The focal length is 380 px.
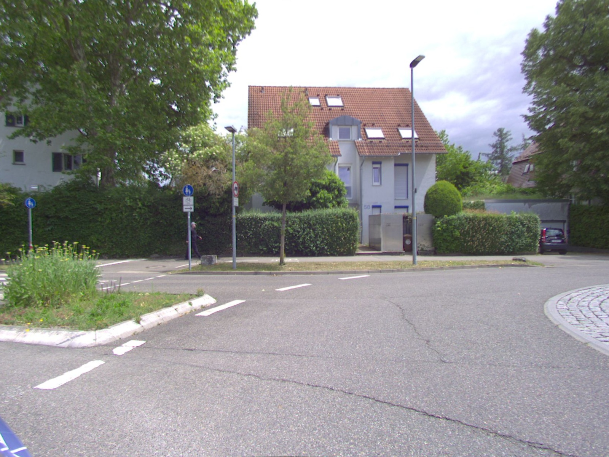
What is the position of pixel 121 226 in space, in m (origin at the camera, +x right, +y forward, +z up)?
(-8.79, 17.90, 0.12)

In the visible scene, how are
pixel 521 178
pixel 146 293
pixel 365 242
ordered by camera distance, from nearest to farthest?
pixel 146 293 < pixel 365 242 < pixel 521 178

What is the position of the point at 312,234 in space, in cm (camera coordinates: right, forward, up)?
(39, 1900, -30)

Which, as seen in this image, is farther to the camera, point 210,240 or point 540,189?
point 540,189

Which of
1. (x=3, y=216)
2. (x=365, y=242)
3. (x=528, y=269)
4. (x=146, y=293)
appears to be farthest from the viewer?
(x=365, y=242)

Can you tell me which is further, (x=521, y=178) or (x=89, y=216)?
(x=521, y=178)

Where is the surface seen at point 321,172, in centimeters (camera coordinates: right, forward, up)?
(63, 1437, 207)

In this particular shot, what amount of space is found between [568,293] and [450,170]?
1335 inches

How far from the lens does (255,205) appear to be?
24128 mm

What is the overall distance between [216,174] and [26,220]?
9169 mm

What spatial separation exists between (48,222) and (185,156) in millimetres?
7146

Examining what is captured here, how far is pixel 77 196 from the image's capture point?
17.6 metres

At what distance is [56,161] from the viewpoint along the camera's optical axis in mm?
25851

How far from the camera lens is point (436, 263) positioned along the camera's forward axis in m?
16.7

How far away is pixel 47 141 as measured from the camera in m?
25.6

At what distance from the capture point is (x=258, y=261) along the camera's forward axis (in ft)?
57.2

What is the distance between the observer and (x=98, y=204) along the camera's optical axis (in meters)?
17.7

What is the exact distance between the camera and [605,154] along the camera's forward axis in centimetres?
2201

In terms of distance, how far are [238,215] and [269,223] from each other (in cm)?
167

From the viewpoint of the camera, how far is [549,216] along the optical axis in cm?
2650

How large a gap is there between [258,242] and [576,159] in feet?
76.8

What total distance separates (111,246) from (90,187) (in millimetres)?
3095

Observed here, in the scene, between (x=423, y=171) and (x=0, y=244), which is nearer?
(x=0, y=244)
